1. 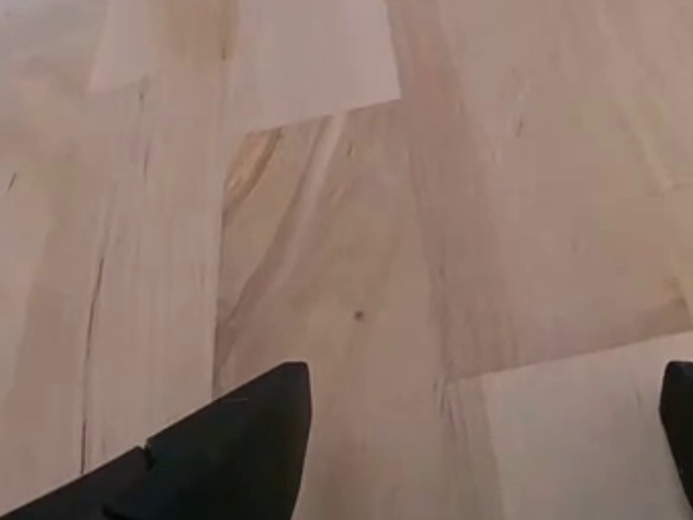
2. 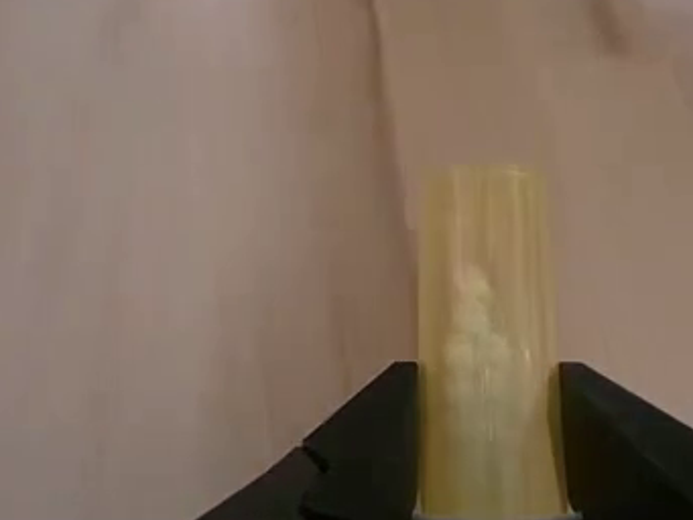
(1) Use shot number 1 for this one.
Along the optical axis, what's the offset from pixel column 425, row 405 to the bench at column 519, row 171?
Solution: By about 24 millimetres.
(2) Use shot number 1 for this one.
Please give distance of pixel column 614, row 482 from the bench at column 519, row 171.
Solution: About 70 millimetres apart.
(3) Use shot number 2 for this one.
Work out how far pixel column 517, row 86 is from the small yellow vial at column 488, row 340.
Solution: That's roughly 101 millimetres.
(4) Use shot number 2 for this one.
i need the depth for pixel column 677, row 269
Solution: Roughly 156 millimetres from the viewpoint.
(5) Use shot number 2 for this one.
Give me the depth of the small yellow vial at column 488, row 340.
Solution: The camera is 111 millimetres from the small yellow vial at column 488, row 340.
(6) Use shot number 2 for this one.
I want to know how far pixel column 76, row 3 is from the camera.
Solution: Close to 190 millimetres.
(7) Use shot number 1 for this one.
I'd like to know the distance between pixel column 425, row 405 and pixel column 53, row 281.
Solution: ~95 millimetres
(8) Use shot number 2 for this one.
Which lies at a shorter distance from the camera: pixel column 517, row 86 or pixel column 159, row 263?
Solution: It looks like pixel column 159, row 263 is nearer.
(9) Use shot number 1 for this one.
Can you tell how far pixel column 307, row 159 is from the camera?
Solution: Roughly 163 millimetres.
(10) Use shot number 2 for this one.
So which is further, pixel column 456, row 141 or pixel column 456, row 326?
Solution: It would be pixel column 456, row 141.
